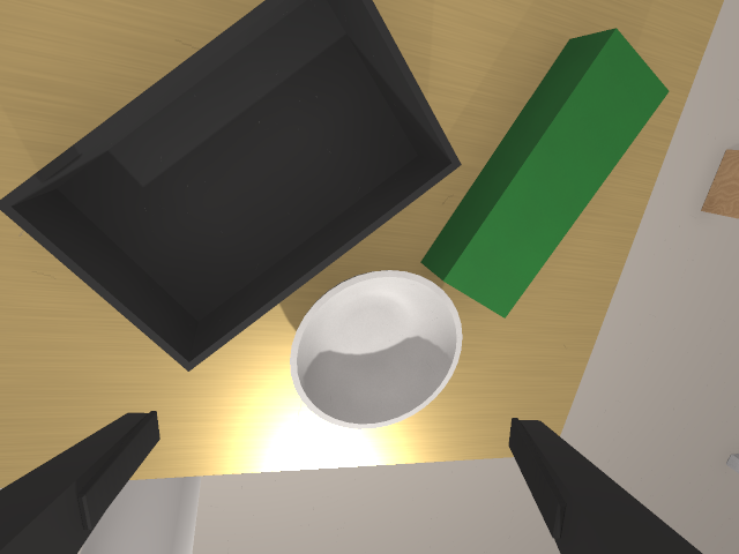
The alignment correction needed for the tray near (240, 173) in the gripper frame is 4.3 centimeters to the left and 7.2 centimeters up.
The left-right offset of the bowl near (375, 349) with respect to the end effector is 1.3 centimeters to the right.
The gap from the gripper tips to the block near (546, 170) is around 13.8 centimeters.
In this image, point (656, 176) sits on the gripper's right.
